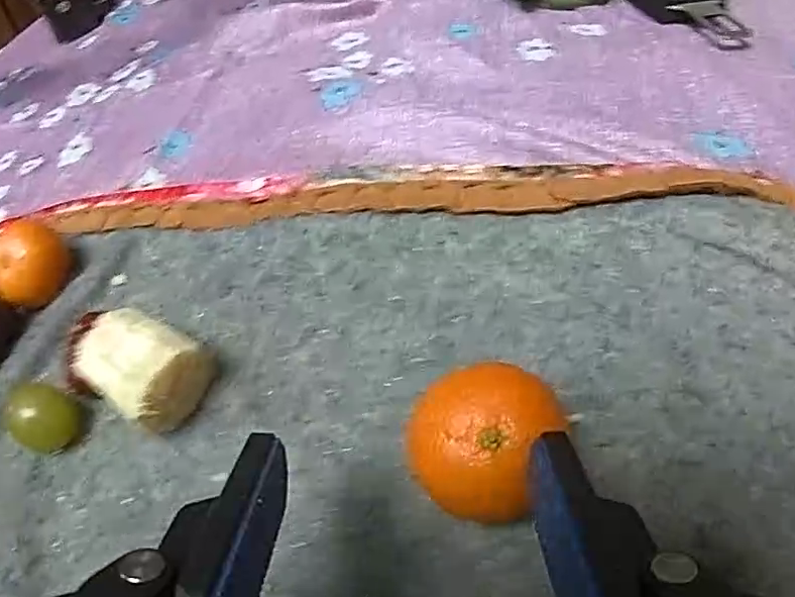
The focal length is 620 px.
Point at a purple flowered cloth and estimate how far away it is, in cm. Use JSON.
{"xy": [318, 45], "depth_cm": 33.2}
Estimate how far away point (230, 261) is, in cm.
21.7
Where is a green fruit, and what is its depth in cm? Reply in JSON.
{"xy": [43, 419], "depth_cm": 16.9}
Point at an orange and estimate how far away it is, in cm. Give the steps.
Pixel: (474, 423)
Opposite edges: (446, 510), (513, 366)
Size in the image = sqrt((513 - 446)**2 + (510 - 366)**2) = 159 px
True size ~ 3.5 cm
Distance from the camera = focal length * true size / size in the image = 620 * 3.5 / 159 = 13.6 cm
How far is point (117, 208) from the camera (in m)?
0.249
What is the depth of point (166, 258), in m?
0.226
